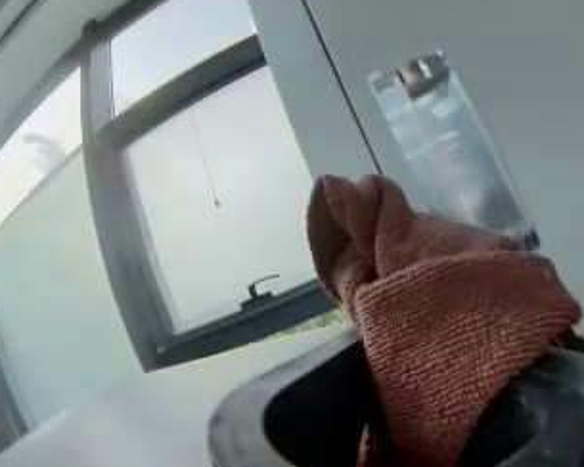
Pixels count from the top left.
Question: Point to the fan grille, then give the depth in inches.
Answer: This image doesn't seem to have a fan grille in it.

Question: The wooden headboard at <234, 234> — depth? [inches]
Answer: I can't spot any wooden headboard.

